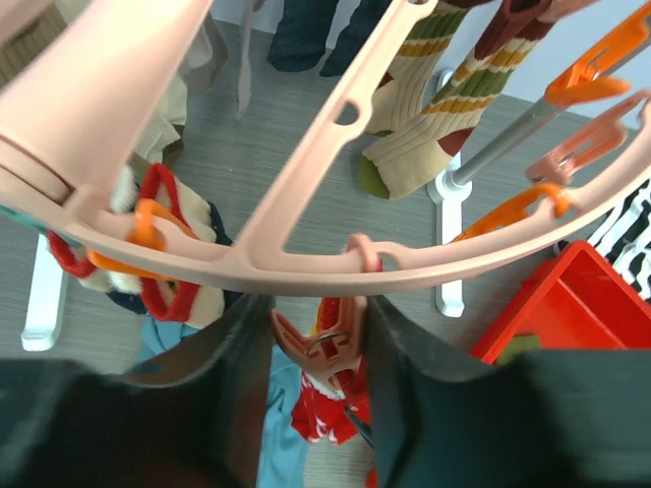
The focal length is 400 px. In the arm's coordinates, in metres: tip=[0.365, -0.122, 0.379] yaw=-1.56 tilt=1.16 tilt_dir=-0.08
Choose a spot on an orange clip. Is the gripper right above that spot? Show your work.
Orange clip: pixel (145, 236)
Where the gripper would land: (317, 295)
Offset right in the image ≈ -0.052 m
Offset up in the image ≈ 0.006 m
Image right, in the arm's axes = (cos(yaw), sin(yaw)) = (cos(-1.56), sin(-1.56)) = (0.011, -1.000)
Image up, in the arm's axes = (-sin(yaw), cos(yaw)) = (1.000, 0.011)
Move = offset right · image right + offset up · image up = -0.052 · (0.011, -1.000) + 0.006 · (1.000, 0.011) = (0.005, 0.052) m
Target = tip + move = (0.365, -0.122) + (0.005, 0.052) = (0.370, -0.070) m
Length of the move = √(0.005² + 0.052²) = 0.052 m
Lined up (within 0.02 m)? 0.052 ≥ 0.02, so no
